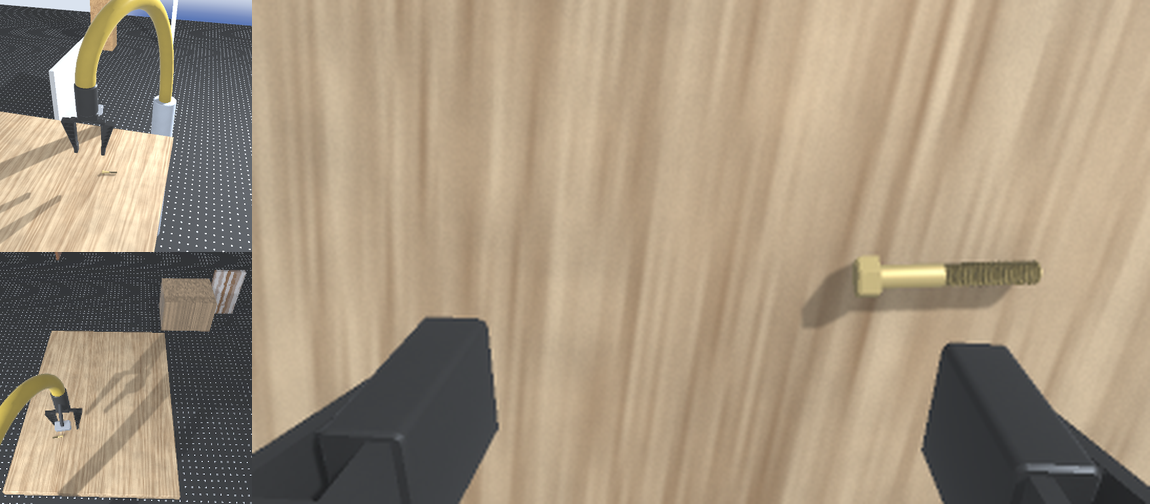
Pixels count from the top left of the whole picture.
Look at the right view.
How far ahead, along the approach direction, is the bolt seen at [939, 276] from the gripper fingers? 6.5 centimetres
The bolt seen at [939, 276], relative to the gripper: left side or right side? right
